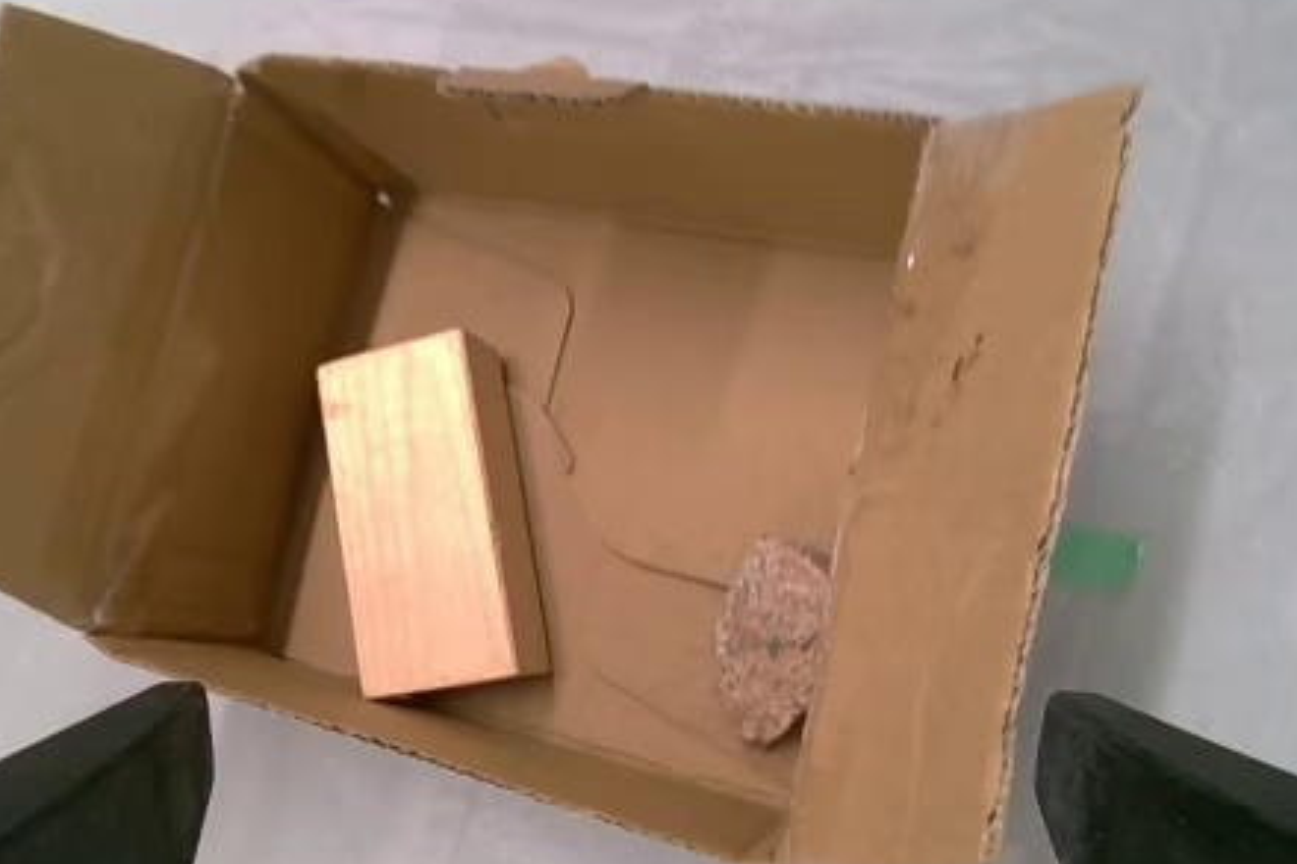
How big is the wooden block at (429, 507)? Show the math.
Real size: about 11.9 cm
Opposite edges: (404, 344), (457, 685)
Size in pixels = sqrt((457 - 404)^2 + (685 - 344)^2) = 345 px
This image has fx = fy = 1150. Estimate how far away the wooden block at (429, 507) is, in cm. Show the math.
Distance = focal length * real size / size in pixels = 1150 * 11.9 / 345 = 39.7 cm
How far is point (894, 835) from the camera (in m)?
0.229
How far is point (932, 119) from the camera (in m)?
0.281
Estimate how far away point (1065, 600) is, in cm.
35.1
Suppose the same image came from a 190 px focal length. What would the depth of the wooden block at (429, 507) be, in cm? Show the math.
Distance = focal length * real size / size in pixels = 190 * 11.9 / 345 = 6.6 cm
